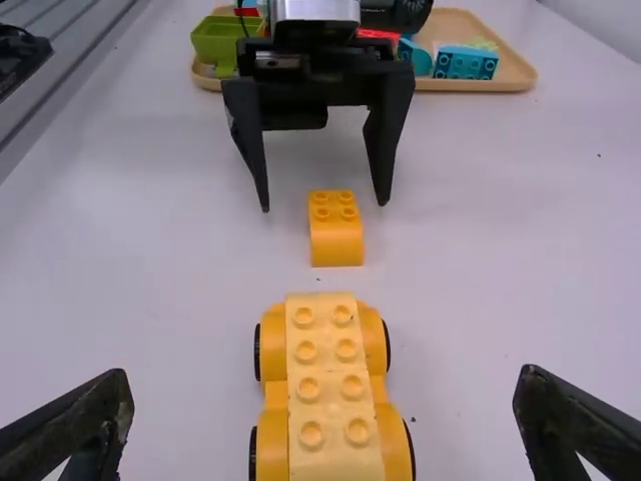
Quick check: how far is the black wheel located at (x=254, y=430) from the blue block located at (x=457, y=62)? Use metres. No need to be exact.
0.40
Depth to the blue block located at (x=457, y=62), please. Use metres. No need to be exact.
0.41
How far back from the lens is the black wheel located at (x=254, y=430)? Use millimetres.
152
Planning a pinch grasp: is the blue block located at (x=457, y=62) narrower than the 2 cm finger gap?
no
